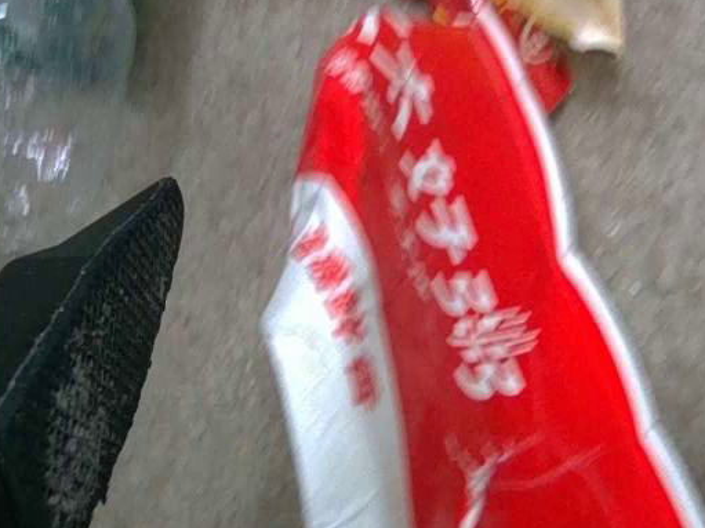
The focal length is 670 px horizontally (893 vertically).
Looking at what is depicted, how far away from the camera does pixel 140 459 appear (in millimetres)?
179

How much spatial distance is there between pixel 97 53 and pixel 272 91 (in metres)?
0.053

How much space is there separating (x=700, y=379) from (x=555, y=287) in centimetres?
5.4

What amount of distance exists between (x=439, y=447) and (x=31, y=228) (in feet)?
0.388

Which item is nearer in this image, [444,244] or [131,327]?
[131,327]

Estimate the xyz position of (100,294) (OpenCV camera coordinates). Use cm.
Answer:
(-3.4, 0.3, 9.5)

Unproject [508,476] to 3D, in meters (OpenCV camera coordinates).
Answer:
(0.033, 0.033, 0.142)

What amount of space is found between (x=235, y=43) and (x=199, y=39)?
12mm

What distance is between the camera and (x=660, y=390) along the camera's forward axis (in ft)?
0.598

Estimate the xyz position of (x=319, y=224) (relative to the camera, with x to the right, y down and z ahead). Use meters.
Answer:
(-0.006, -0.006, 0.123)

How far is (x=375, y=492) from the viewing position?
11.4 cm

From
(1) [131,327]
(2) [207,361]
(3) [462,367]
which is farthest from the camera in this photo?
(2) [207,361]

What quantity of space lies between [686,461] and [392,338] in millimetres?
101

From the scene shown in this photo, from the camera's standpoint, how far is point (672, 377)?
184mm

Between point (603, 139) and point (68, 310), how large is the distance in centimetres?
17.1

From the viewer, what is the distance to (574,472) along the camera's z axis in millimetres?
147

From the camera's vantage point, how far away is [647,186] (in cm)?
20.3

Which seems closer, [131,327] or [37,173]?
[131,327]

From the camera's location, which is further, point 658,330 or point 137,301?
point 658,330

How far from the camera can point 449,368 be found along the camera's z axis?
0.142 meters

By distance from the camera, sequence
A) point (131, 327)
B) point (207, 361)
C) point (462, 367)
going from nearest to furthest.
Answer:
1. point (131, 327)
2. point (462, 367)
3. point (207, 361)

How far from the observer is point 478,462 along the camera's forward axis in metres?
0.140

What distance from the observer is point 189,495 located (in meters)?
0.177
